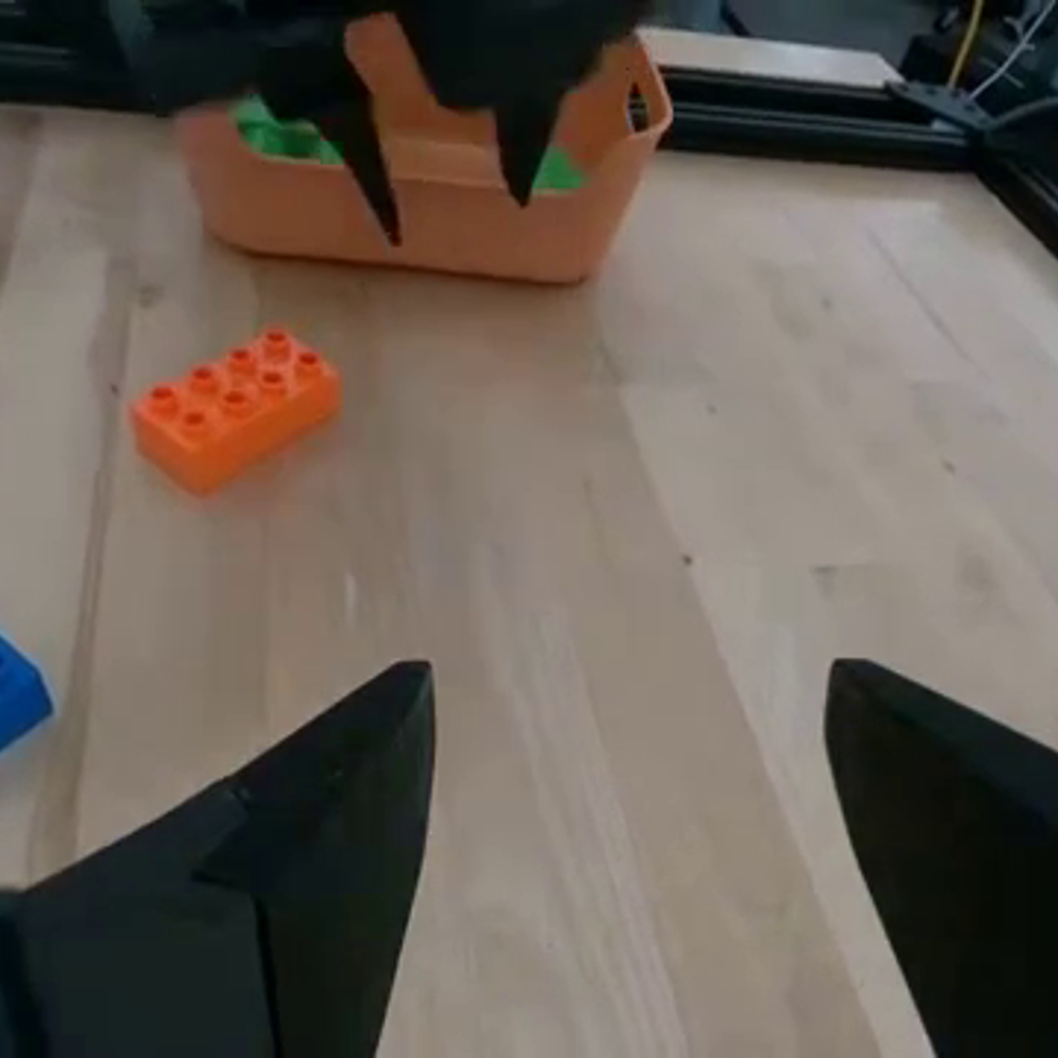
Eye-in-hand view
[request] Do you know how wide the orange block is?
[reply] 1.4 in
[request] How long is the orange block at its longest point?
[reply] 2.7 in
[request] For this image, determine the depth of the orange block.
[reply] 12.2 in
